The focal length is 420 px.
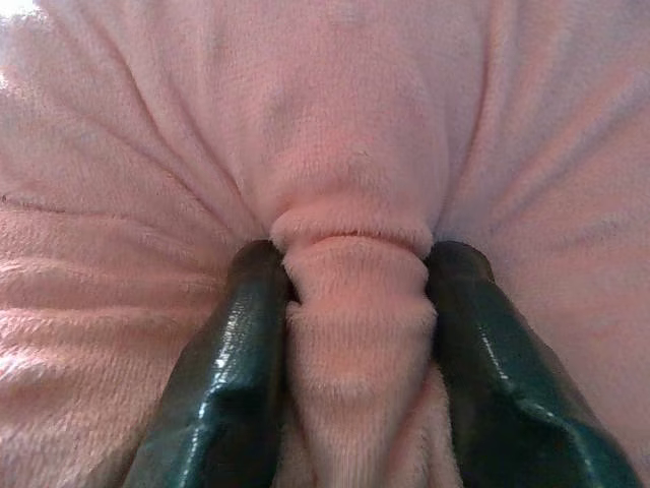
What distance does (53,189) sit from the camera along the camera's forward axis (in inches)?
3.44

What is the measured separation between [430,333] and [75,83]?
0.298 ft

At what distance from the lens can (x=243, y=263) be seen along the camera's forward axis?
0.081 meters

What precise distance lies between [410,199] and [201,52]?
52 mm

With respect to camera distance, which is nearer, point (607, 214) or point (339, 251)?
point (339, 251)

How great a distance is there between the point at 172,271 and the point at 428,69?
6.7 centimetres

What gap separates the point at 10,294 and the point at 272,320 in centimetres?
4.8

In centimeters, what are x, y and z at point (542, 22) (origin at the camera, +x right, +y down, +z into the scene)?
(4.5, -4.7, 8.7)

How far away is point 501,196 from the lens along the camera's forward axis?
9.5cm

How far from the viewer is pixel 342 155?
0.073 m

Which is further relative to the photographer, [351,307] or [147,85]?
[147,85]

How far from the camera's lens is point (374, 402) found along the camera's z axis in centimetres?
6.0

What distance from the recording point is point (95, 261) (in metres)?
0.083

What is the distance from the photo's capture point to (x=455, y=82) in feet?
0.277

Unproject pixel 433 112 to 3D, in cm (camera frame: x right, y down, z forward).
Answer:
(2.0, -2.6, 8.2)

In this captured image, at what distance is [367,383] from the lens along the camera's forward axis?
0.201ft

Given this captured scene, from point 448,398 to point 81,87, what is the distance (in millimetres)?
98

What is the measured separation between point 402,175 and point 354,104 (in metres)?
0.016

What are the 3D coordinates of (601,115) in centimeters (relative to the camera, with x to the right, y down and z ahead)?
(6.0, -2.9, 9.0)

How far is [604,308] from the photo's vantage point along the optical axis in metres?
0.086
